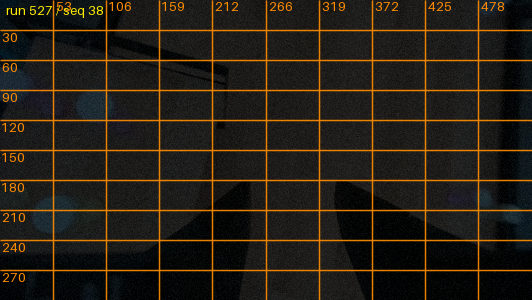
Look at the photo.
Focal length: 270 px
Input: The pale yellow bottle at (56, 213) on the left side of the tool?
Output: yes
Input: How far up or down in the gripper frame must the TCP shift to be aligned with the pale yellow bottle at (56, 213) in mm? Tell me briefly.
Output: 58 millimeters down relative to the gripper axis.
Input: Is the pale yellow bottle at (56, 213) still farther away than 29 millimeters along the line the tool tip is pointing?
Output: yes
